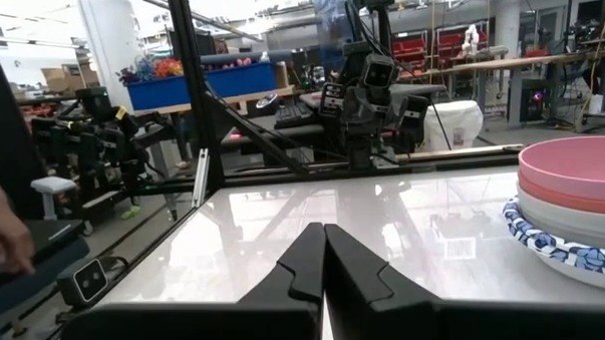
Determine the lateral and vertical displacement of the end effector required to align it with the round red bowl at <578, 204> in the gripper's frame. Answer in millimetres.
267 millimeters to the right; 72 millimeters down
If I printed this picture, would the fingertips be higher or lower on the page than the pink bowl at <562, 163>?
lower
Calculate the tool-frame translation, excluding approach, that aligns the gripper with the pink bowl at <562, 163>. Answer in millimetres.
330 millimeters to the right; 62 millimeters down
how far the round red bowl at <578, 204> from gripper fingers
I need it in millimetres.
around 335 millimeters
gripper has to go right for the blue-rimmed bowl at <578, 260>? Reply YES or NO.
YES
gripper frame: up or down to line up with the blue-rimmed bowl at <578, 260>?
down
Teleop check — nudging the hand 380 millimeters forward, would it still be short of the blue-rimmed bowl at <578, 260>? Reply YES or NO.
NO
